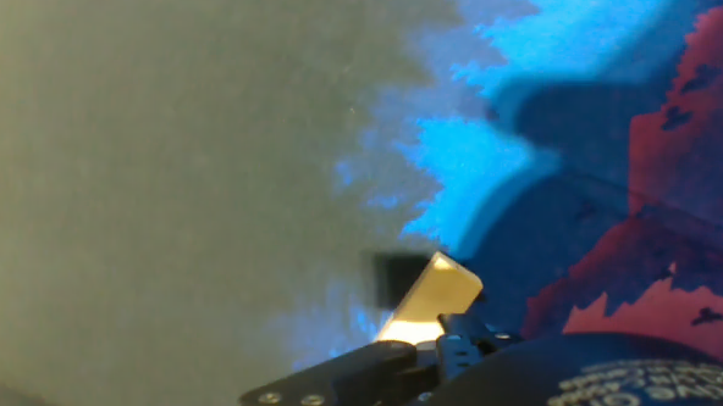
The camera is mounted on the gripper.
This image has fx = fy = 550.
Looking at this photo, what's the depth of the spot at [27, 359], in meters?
Somewhere near 0.295m.

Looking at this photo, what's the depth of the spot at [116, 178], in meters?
Somewhere near 0.274m.

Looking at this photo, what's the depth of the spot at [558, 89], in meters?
Somewhere near 0.249m.

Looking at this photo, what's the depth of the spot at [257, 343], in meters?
Somewhere near 0.285m.

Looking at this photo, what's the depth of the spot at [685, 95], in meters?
Somewhere near 0.245m.

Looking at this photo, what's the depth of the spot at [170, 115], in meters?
Somewhere near 0.266m.

